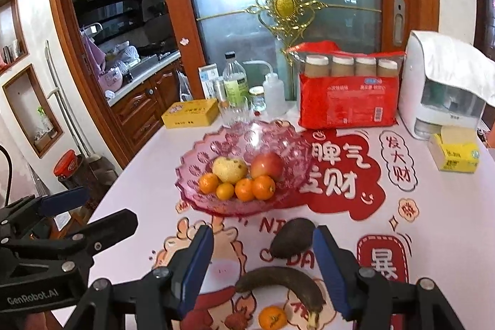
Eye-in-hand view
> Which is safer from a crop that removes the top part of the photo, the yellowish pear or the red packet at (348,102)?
The yellowish pear
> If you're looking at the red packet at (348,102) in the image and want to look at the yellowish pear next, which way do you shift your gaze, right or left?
Left
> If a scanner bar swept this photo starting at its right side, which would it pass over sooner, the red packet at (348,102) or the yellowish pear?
The red packet
